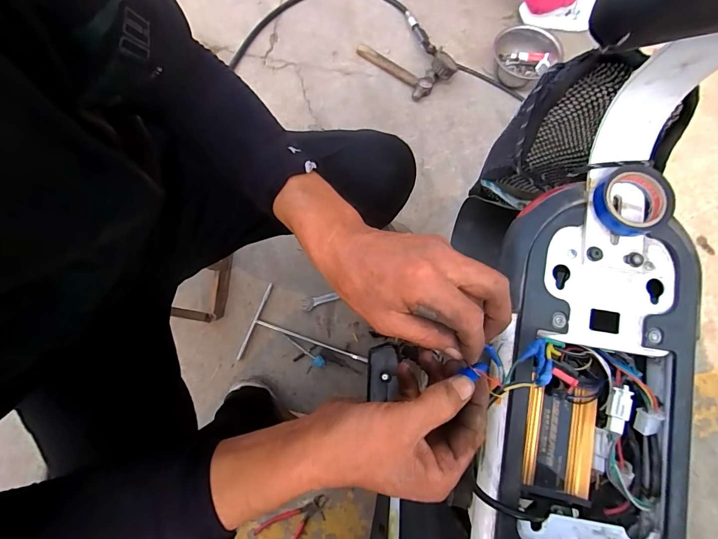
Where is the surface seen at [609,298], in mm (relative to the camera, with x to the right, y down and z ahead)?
(214, 25, 314)

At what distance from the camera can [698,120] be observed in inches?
39.45

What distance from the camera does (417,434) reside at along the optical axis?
22.3cm

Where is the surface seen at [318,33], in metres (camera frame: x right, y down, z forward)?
(-0.119, -0.698, 1.087)

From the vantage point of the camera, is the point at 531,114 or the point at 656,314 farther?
the point at 531,114

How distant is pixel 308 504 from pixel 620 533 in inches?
25.50

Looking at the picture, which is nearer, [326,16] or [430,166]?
[430,166]

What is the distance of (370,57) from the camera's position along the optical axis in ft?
3.487

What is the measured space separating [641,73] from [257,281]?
2.607ft

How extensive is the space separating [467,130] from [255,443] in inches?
38.38

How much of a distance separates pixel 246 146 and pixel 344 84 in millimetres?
877

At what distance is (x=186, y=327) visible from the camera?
0.863m

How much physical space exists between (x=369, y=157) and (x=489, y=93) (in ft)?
2.655

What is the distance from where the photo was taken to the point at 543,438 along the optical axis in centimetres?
32.7

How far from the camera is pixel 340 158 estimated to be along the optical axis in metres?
0.415

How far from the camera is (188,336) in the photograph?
2.824ft

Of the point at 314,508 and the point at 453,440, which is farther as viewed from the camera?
the point at 314,508

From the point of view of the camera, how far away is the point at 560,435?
1.074ft

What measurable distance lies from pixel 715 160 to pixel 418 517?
3.869 ft

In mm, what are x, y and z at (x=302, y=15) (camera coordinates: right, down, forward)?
(-168, -760, 1102)

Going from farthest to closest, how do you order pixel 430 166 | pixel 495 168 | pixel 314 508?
1. pixel 430 166
2. pixel 314 508
3. pixel 495 168

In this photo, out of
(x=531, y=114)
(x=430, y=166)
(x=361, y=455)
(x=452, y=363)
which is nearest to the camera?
(x=361, y=455)

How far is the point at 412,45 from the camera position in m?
1.063
